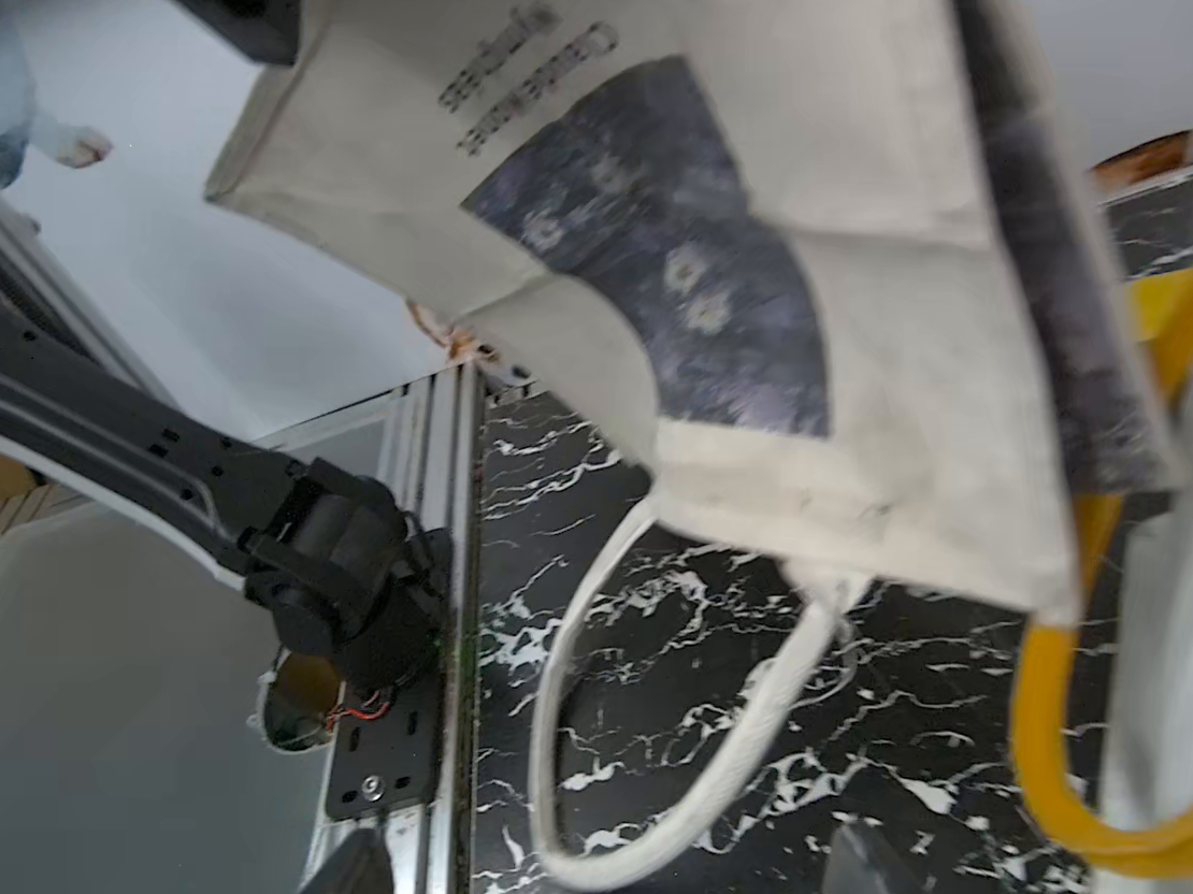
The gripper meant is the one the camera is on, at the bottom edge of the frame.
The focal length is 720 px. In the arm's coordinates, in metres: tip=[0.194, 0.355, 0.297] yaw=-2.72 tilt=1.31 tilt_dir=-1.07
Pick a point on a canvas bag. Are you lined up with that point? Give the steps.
Canvas bag: pixel (727, 77)
Going straight down, the gripper lands: below the image
Error right in the image ≈ 0.036 m
Error up in the image ≈ 0.198 m
Image right, in the arm's axes = (cos(yaw), sin(yaw)) = (cos(-2.72), sin(-2.72)) = (-0.912, -0.409)
Image up, in the arm's axes = (-sin(yaw), cos(yaw)) = (0.409, -0.912)
Move = error right * image right + error up * image up = 0.036 * (-0.912, -0.409) + 0.198 * (0.409, -0.912) = (0.048, -0.195) m
Goal = tip + move = (0.194, 0.355) + (0.048, -0.195) = (0.242, 0.160) m
Distance to move = sqrt(0.048^2 + (-0.195)^2) = 0.201 m
Lined up (within 0.02 m)? 0.201 >= 0.02, so no
